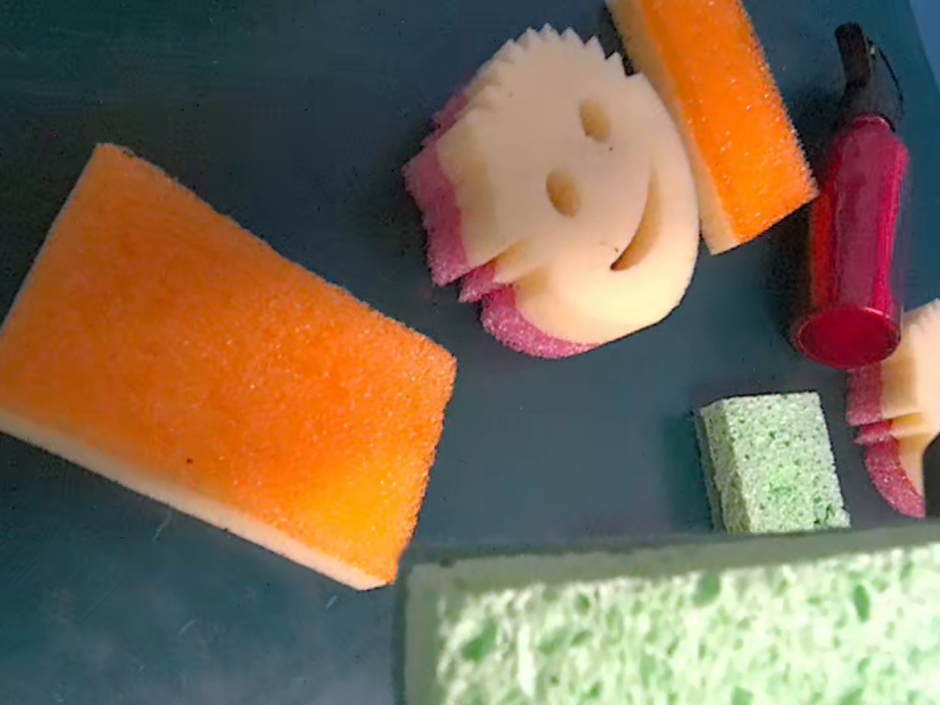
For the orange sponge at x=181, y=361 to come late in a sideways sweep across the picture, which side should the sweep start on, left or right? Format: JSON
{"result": "right"}
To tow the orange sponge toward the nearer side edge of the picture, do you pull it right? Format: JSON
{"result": "no"}
